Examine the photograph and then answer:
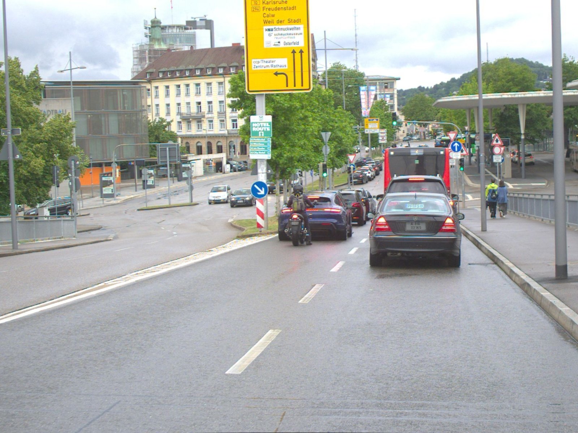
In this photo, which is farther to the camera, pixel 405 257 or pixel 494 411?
pixel 405 257

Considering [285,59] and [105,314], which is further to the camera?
[285,59]

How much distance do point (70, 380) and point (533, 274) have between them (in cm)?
1110

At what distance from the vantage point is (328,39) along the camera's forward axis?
1688 inches

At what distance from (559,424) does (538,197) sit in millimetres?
42995

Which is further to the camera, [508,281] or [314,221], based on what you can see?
[314,221]

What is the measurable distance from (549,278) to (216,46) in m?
26.3

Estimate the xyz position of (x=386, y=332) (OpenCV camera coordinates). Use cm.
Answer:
(101, 119, 1278)

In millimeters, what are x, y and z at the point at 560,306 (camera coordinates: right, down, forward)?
(3192, 1049, 14534)

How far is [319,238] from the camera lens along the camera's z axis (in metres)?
32.5

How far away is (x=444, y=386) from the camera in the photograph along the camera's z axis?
9457 millimetres

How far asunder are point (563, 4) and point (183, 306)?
6610mm

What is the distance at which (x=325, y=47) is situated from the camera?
42.9 meters

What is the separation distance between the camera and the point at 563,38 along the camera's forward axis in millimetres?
16961

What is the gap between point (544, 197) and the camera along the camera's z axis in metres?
47.3

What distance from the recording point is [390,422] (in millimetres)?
8021

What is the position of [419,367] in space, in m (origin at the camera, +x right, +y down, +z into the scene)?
(1.09, 1.25, 10.28)

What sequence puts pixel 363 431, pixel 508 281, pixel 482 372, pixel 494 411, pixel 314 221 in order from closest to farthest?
pixel 363 431
pixel 494 411
pixel 482 372
pixel 508 281
pixel 314 221

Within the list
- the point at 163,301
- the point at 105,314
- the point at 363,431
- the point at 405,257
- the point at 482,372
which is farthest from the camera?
the point at 405,257

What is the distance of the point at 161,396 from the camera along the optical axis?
28.9ft

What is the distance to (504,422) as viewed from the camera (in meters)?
8.01

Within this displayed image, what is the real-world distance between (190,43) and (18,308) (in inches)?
1109

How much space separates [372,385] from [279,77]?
34.4m
